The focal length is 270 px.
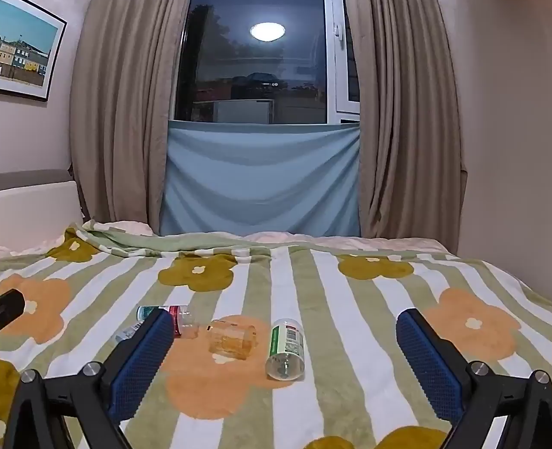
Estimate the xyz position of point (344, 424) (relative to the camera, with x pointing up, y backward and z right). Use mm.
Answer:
(-268, -273, 90)

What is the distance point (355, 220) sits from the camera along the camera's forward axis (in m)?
1.414

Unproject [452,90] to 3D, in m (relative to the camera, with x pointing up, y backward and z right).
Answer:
(0.738, -1.057, 0.938)

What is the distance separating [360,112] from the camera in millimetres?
1307

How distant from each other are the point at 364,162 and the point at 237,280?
2.809ft

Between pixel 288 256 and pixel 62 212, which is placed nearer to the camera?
pixel 288 256

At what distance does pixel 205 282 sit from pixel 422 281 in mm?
617

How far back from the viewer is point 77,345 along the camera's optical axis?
1.268ft

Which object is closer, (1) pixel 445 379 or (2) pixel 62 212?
(1) pixel 445 379

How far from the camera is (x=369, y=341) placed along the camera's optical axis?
18.52 inches

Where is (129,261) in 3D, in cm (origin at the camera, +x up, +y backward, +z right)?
(-12.3, -81.6, -51.2)

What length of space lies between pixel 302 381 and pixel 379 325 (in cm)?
23.4

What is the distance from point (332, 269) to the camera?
0.764 m

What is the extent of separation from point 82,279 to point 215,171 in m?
0.882

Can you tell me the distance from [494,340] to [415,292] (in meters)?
0.257

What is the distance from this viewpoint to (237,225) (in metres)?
1.402

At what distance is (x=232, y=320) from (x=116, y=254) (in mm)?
584

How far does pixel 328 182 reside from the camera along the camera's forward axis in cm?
136.6

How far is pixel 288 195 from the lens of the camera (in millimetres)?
1380

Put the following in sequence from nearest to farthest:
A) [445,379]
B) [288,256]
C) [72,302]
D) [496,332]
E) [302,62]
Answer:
[445,379] → [496,332] → [72,302] → [288,256] → [302,62]

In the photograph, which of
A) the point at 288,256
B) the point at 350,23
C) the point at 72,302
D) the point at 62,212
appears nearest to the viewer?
the point at 72,302

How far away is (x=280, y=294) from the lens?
675mm

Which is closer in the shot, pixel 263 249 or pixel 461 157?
pixel 263 249
